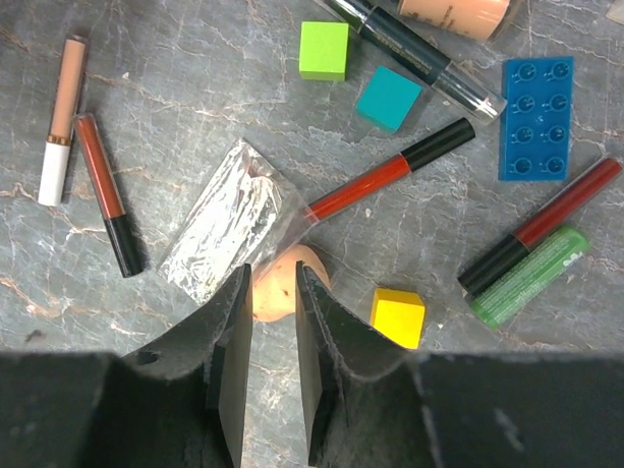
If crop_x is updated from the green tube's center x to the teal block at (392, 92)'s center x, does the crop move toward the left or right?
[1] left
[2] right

[1]

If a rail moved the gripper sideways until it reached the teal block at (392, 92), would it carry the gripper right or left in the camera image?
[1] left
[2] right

[2]

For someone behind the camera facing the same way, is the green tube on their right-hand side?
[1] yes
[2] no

[1]

